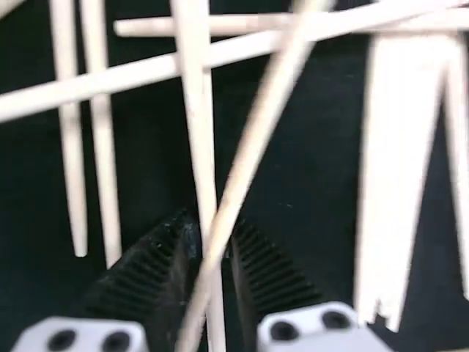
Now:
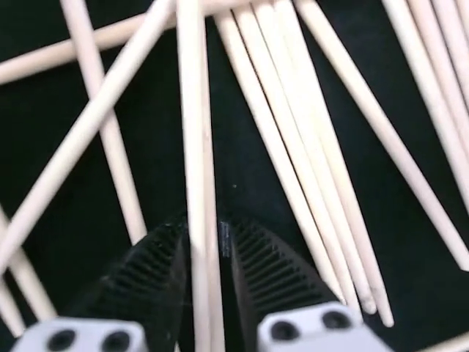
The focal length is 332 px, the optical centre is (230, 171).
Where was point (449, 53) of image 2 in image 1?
out of view
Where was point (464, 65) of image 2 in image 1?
out of view
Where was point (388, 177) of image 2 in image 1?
[445, 214]
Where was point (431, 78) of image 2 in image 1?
out of view
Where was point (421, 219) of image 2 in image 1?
[453, 257]
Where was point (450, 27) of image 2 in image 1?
out of view
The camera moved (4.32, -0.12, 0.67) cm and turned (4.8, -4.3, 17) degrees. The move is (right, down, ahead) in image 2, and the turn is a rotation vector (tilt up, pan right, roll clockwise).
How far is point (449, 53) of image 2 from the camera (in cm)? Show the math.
Same point in image 1: out of view, so can't triangulate
Estimated depth ≈ 11.3 cm
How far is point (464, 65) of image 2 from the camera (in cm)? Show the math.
Same point in image 1: out of view, so can't triangulate
Estimated depth ≈ 11.2 cm
